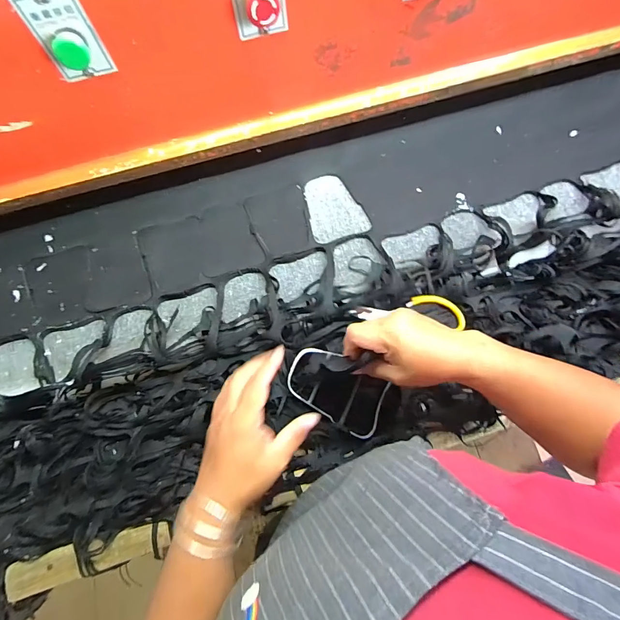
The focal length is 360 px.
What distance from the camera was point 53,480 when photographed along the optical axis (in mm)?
454

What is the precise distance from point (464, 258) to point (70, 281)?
0.603 metres

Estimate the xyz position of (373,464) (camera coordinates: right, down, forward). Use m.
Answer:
(0.053, 0.130, 0.305)

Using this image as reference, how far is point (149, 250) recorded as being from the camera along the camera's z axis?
57.2 cm

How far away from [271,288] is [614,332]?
18.77 inches

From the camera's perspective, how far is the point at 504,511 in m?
0.218

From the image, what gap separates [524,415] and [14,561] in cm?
58.3

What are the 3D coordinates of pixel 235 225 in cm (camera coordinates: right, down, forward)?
(-12.0, -13.8, 58.7)

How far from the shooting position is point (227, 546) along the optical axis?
314 mm

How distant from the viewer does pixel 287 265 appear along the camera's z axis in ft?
1.865

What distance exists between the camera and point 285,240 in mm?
568

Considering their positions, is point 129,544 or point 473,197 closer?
point 129,544

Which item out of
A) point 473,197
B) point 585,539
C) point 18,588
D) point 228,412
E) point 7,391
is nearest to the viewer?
point 585,539

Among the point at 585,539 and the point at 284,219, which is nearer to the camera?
the point at 585,539

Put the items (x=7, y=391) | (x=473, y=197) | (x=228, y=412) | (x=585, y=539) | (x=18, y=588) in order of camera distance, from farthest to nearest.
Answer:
1. (x=473, y=197)
2. (x=7, y=391)
3. (x=18, y=588)
4. (x=228, y=412)
5. (x=585, y=539)

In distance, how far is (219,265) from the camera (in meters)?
0.564

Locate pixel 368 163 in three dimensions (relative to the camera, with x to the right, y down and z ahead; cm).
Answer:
(10.1, -25.1, 62.0)

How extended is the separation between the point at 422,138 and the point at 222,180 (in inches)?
13.99

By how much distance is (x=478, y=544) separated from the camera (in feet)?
0.682

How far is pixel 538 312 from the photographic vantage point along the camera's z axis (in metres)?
0.508

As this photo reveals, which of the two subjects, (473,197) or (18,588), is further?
(473,197)

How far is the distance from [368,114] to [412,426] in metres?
0.487

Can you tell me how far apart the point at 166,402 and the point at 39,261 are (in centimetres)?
32.5
